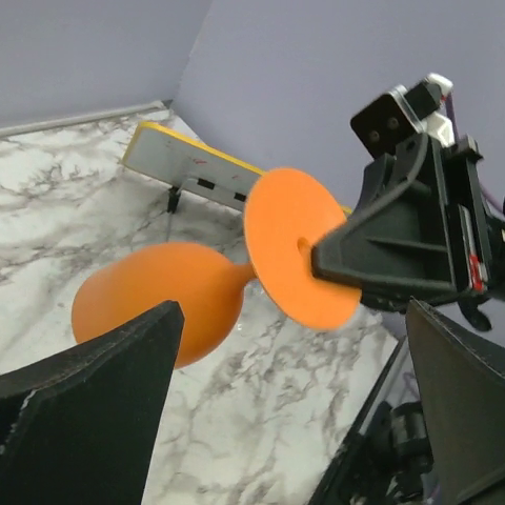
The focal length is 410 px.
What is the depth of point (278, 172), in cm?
18.5
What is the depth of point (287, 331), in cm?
71.6
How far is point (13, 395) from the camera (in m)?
0.067
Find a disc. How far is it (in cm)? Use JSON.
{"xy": [291, 210], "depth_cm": 18.6}
